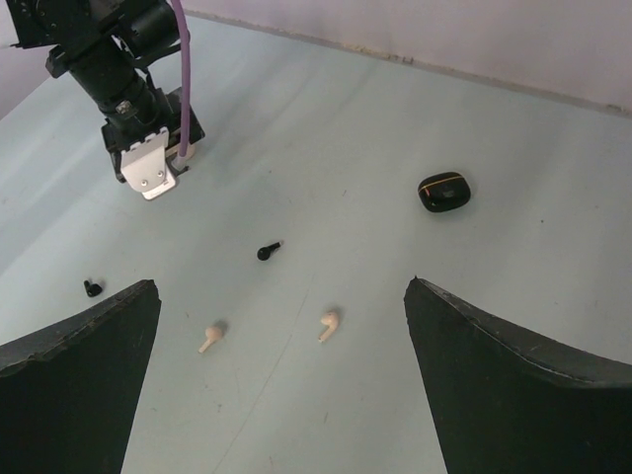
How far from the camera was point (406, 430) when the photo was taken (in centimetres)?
38.4

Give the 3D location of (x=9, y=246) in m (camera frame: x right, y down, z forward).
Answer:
(-0.427, 0.013, 0.555)

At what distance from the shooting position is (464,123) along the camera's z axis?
55.5 cm

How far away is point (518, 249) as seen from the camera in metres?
0.459

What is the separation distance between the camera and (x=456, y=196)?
1.566 feet

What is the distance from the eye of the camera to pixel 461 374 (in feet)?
0.349

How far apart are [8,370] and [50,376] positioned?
0.010m

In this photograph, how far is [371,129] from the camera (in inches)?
22.45

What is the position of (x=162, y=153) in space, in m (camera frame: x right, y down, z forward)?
(-0.164, -0.089, 0.440)

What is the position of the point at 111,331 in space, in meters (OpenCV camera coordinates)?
(-0.052, 0.024, 0.104)

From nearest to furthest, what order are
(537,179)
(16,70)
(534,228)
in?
1. (534,228)
2. (537,179)
3. (16,70)

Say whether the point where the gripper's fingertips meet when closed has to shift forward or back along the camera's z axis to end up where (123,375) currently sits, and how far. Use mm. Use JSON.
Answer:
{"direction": "back", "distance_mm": 36}

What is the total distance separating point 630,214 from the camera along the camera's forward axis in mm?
463

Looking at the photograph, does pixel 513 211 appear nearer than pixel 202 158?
Yes

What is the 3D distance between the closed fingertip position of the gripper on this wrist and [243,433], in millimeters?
307

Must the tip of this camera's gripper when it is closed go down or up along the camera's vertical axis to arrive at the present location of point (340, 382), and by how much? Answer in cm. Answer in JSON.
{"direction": "down", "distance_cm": 12.3}

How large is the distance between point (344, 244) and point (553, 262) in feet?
0.699

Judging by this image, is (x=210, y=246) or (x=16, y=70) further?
(x=16, y=70)

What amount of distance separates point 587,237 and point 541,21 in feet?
0.846

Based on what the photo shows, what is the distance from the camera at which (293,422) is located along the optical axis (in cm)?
39.9

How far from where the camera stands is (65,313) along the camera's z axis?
0.489 metres

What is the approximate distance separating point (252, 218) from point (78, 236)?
0.242 m

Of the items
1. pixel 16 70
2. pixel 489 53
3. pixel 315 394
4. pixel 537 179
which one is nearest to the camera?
pixel 315 394

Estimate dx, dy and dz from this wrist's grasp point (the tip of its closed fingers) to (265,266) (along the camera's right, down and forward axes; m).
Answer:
(-0.047, 0.016, 0.339)

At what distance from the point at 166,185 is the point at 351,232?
0.212 metres

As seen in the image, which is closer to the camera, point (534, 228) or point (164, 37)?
point (164, 37)

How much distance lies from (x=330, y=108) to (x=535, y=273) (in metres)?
0.336
